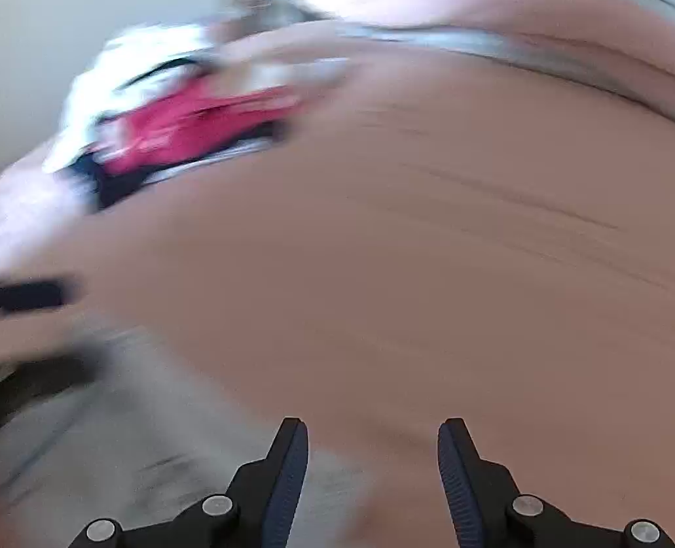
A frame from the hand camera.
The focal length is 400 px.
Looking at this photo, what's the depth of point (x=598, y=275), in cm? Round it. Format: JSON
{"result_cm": 21}

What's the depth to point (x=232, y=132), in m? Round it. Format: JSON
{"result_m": 0.40}

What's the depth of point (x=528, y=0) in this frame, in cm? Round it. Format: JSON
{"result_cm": 43}

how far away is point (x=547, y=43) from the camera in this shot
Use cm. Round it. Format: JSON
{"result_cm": 48}

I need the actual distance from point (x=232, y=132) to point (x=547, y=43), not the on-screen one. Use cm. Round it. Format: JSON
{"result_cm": 47}

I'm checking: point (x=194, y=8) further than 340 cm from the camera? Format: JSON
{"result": false}

